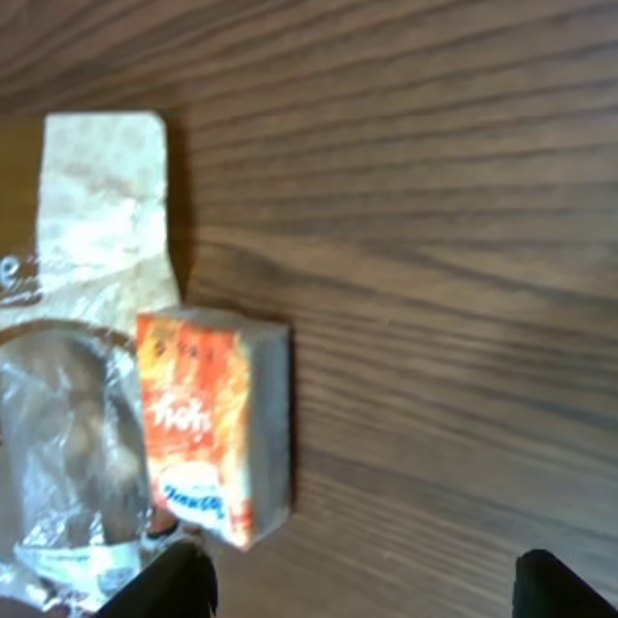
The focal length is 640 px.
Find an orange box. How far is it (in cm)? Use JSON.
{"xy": [216, 428], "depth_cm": 20.2}
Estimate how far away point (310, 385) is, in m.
0.214
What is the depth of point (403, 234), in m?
0.182
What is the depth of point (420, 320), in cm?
18.5
